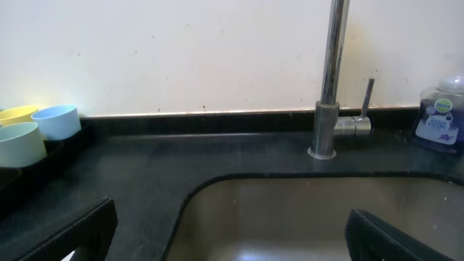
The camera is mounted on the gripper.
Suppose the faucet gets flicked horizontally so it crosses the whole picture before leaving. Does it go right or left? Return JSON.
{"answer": "left"}

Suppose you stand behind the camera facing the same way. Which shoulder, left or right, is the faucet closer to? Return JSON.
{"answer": "right"}

